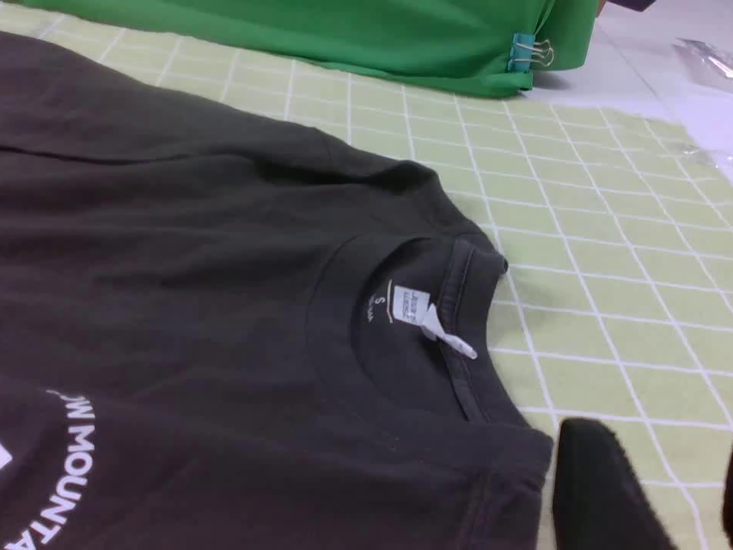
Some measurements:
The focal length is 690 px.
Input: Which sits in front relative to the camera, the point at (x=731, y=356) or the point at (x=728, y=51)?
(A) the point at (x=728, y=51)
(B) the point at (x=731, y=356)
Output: (B) the point at (x=731, y=356)
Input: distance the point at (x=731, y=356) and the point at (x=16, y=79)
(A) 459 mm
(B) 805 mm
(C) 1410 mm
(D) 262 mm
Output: (A) 459 mm
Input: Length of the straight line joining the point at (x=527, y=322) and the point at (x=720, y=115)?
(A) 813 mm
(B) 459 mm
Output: (B) 459 mm
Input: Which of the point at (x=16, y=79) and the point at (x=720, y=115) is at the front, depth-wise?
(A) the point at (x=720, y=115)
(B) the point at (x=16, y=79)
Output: (B) the point at (x=16, y=79)
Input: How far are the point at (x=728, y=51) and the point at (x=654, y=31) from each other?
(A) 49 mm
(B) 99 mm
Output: (B) 99 mm
